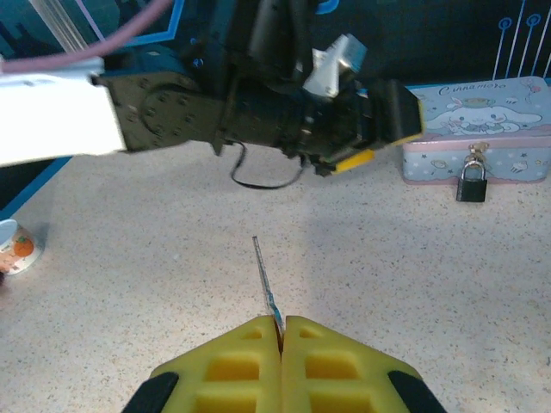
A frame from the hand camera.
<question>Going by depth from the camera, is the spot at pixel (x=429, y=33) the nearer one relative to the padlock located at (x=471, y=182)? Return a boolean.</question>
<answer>false</answer>
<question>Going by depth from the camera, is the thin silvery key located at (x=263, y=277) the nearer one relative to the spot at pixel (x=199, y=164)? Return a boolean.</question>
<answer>true</answer>
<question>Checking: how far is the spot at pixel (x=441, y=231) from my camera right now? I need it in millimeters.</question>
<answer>approx. 409 mm</answer>
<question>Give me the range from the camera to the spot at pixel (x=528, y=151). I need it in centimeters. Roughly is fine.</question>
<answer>approx. 39 cm</answer>
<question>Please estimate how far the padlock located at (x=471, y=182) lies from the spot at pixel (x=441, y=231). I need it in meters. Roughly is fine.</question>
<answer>approx. 0.07 m</answer>
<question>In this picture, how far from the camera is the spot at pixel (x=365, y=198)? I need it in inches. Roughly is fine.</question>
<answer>approx. 19 in</answer>
